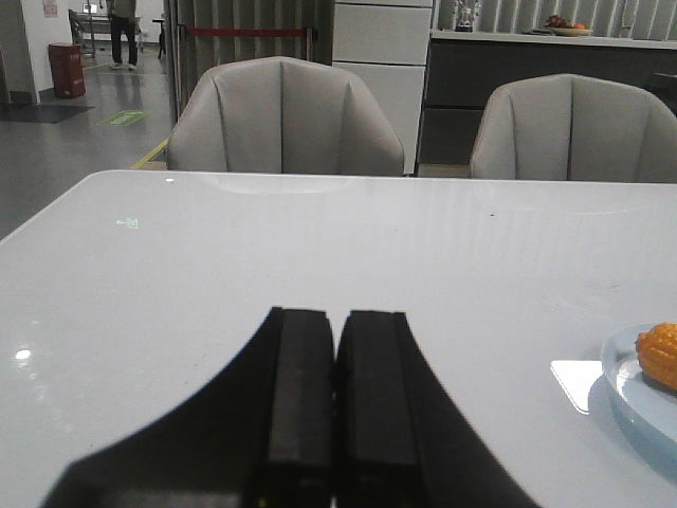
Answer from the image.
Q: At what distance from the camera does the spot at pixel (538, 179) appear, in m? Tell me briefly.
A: Looks like 1.089 m.
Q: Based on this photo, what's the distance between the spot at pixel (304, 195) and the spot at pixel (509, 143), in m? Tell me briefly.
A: 0.484 m
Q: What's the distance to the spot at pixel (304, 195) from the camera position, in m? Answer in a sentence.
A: The camera is 0.823 m from the spot at pixel (304, 195).
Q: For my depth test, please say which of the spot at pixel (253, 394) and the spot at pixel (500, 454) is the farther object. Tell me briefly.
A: The spot at pixel (500, 454), I'd say.
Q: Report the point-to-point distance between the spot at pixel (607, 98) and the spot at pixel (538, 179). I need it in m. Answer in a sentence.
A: I get 0.216 m.
